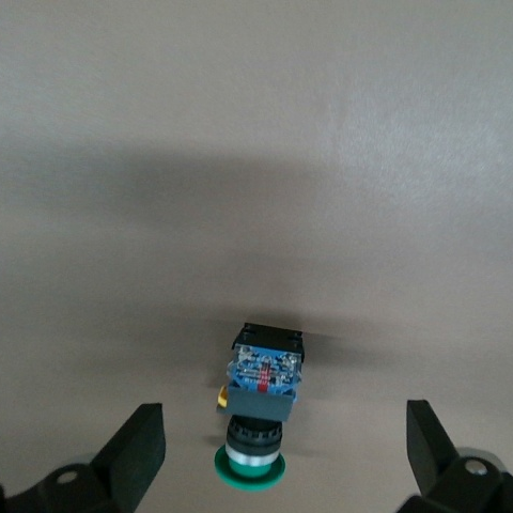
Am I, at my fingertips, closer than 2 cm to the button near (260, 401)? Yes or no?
No.
